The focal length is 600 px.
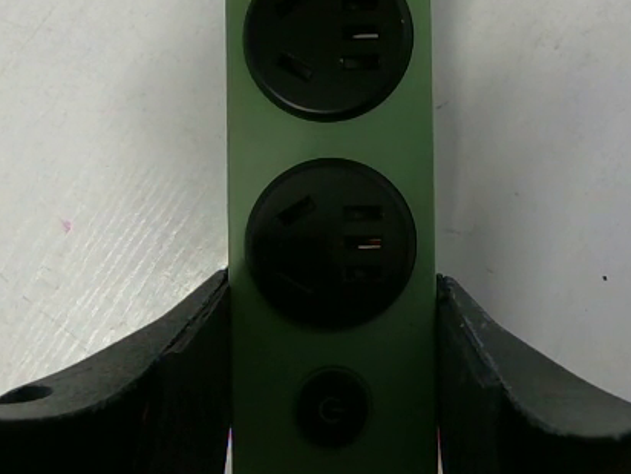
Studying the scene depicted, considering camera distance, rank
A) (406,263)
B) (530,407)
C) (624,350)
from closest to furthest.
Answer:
(530,407) < (406,263) < (624,350)

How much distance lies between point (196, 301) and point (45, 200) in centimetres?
7.0

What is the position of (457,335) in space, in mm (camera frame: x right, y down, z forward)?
(25, 17, 104)

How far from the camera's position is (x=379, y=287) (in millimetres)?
127

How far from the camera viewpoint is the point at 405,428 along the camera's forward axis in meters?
0.13

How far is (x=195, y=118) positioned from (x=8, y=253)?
2.47 inches

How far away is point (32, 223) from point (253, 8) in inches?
3.42

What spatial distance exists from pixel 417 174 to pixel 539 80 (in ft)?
0.17

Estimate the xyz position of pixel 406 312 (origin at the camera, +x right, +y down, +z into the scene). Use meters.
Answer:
(0.020, 0.016, 0.128)

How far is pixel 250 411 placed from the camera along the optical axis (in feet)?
0.44

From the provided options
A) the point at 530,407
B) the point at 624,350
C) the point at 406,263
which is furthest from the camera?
the point at 624,350

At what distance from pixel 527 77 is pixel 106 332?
5.15 inches

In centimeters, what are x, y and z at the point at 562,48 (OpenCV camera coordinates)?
(6.5, -4.9, 15.0)

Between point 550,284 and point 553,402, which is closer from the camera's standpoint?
point 553,402

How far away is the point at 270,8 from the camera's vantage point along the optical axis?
128mm

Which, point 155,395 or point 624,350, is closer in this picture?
point 155,395

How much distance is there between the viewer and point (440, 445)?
124 mm

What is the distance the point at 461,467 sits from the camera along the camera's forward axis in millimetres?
96

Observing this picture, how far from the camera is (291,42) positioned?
12.7 cm

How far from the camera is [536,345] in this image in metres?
0.15

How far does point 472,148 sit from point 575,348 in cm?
5.9

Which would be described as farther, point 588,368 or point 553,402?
point 588,368

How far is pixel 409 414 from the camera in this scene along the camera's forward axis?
0.424ft
